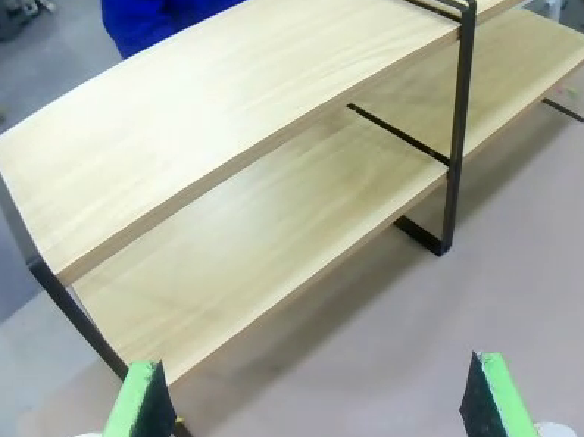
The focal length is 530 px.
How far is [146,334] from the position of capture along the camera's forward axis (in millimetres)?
491

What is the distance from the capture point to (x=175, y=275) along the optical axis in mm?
535

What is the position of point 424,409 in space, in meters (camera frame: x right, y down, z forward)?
(0.147, 0.215, 0.560)

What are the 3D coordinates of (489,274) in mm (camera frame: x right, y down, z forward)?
(258, 73, 665)

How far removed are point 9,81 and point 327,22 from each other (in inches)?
118.76

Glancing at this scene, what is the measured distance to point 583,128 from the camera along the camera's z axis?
2.718 ft

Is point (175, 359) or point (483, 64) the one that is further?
point (483, 64)

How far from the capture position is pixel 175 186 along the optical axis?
353 mm

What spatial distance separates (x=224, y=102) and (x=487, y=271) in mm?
437

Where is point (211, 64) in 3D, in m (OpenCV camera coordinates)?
(-0.071, -0.135, 0.451)

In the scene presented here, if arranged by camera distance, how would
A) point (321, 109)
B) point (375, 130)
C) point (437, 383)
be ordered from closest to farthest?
1. point (321, 109)
2. point (437, 383)
3. point (375, 130)

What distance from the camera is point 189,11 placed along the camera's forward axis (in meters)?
0.813

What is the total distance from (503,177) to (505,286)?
8.02 inches

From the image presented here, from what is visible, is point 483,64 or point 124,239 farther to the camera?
point 483,64

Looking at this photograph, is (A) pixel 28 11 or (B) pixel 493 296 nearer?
(B) pixel 493 296

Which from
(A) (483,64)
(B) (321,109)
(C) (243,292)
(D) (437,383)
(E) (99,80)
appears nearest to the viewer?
(B) (321,109)

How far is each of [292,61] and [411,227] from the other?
1.208 ft

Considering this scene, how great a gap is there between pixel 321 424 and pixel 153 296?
23.4cm

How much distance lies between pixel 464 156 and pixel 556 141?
331 millimetres

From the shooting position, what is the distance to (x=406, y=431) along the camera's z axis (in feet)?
1.791

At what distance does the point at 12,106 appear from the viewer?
263.1 cm

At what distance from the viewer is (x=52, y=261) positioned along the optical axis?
0.325 metres

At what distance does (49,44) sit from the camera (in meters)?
3.077
